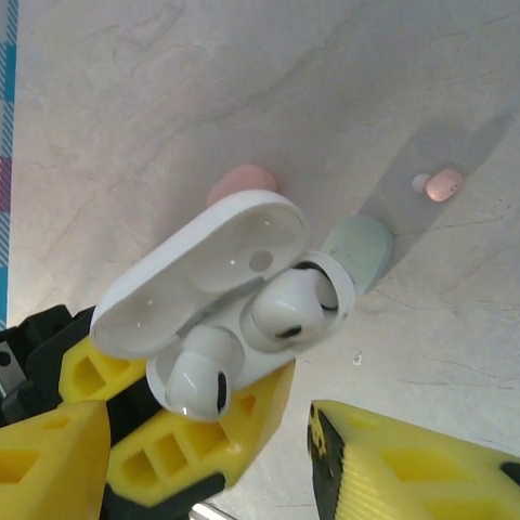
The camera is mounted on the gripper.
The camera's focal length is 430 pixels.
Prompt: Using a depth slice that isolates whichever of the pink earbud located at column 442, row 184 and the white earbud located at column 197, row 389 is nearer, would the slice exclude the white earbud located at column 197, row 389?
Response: no

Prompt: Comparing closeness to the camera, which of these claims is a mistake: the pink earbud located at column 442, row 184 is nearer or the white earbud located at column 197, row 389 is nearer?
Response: the pink earbud is nearer

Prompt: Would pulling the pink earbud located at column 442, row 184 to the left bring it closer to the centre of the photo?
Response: yes

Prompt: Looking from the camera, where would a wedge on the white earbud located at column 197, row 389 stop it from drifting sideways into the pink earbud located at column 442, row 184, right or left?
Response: right

